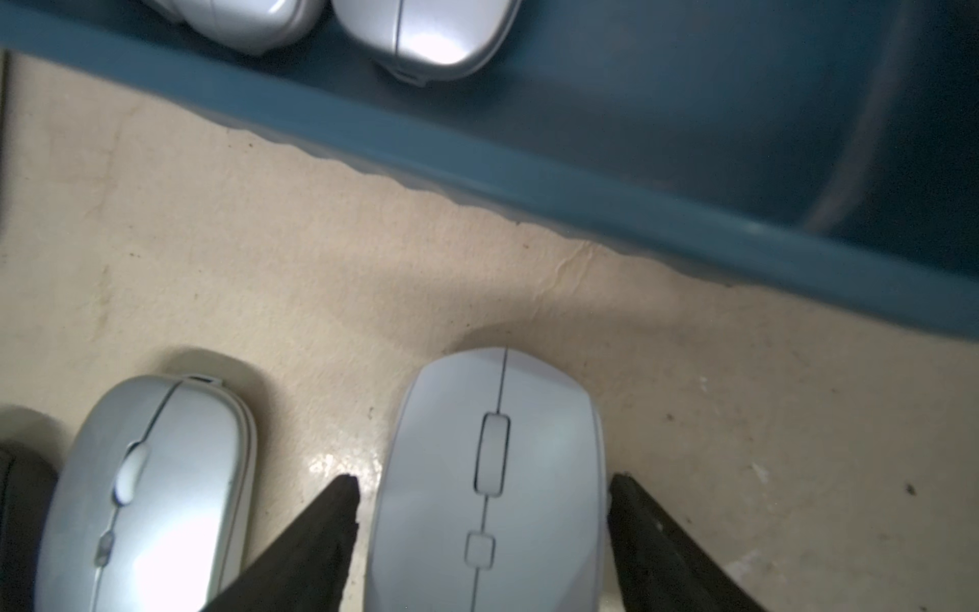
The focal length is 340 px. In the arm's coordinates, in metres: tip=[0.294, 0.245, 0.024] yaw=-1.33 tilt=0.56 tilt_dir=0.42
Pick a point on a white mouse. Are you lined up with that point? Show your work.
White mouse: pixel (487, 532)
Spot straight below the gripper: (486, 499)
Gap right in the picture ~ 0.002 m
Gap up in the picture ~ -0.001 m
Picture right, in the arm's axes = (cos(yaw), sin(yaw)) = (cos(-1.33), sin(-1.33)) = (0.238, -0.971)
Picture up, in the arm's axes = (-sin(yaw), cos(yaw)) = (0.971, 0.238)
Move = gap right * picture right + gap up * picture up = 0.002 * (0.238, -0.971) + (-0.001) * (0.971, 0.238) = (0.000, -0.002) m
New position = tip + move = (0.294, 0.245) + (0.000, -0.002) = (0.294, 0.243) m
Length of the move = sqrt(0.000**2 + (-0.002)**2) = 0.002 m
Lined up (within 0.02 m)? 0.002 < 0.02, so yes
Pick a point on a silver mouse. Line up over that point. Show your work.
Silver mouse: pixel (148, 515)
Spot straight below the gripper: (486, 499)
Gap right in the picture ~ -0.096 m
Gap up in the picture ~ -0.006 m
Picture right, in the arm's axes = (cos(yaw), sin(yaw)) = (cos(-1.33), sin(-1.33)) = (0.238, -0.971)
Picture up, in the arm's axes = (-sin(yaw), cos(yaw)) = (0.971, 0.238)
Move = gap right * picture right + gap up * picture up = -0.096 * (0.238, -0.971) + (-0.006) * (0.971, 0.238) = (-0.029, 0.092) m
New position = tip + move = (0.294, 0.245) + (-0.029, 0.092) = (0.265, 0.337) m
Length of the move = sqrt((-0.029)**2 + 0.092**2) = 0.096 m
Lined up to begin with (within 0.02 m)? 0.096 >= 0.02, so no
